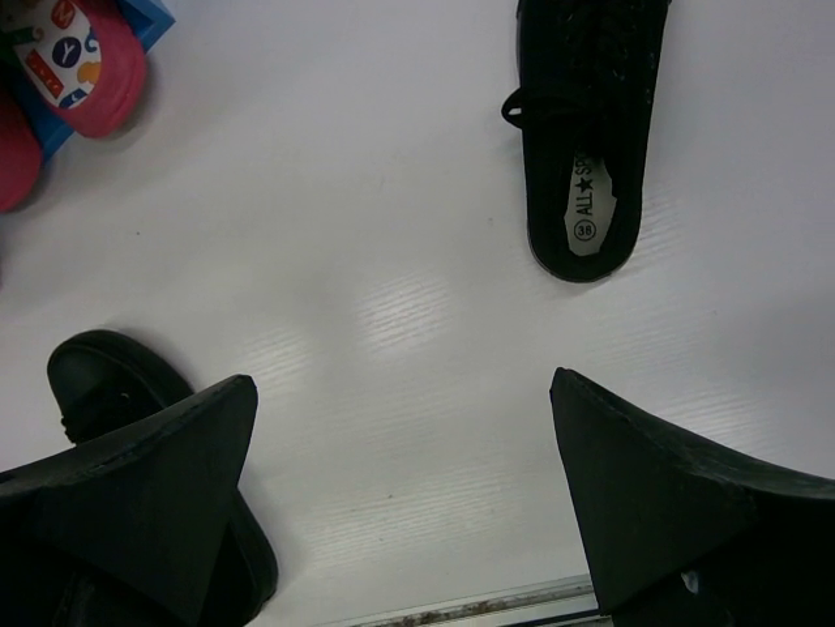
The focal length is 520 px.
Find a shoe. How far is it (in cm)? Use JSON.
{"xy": [590, 52], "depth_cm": 27.1}
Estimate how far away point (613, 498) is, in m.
0.103
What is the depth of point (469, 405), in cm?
34.8
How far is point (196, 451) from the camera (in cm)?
10.9
